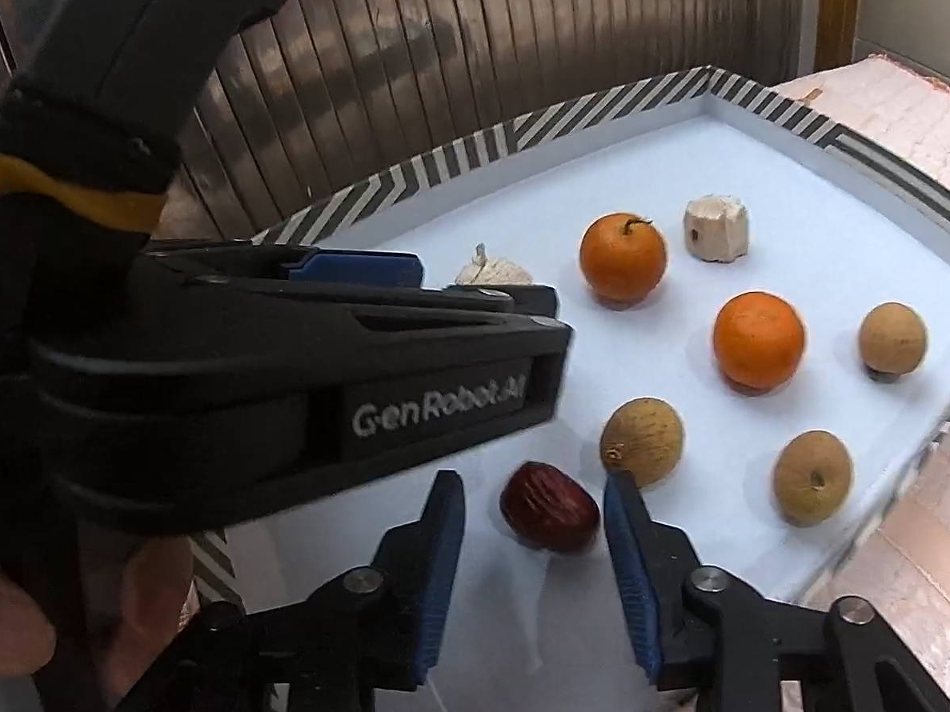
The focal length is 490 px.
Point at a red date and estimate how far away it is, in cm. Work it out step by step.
Location: (546, 506)
Edges: (529, 542), (571, 478)
Size in pixels = √((571 - 529)² + (542 - 478)²) = 77 px
Real size ≈ 2.0 cm
Depth = focal length · real size / size in pixels = 490 · 2.0 / 77 = 12.7 cm
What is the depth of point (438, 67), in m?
0.316
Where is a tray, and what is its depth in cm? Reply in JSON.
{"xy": [537, 687], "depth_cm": 10.6}
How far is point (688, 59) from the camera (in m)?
0.445
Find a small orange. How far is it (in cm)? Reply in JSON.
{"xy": [759, 337], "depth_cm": 13.7}
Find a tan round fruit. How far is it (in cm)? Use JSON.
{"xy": [812, 470], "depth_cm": 11.2}
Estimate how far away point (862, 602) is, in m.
0.062
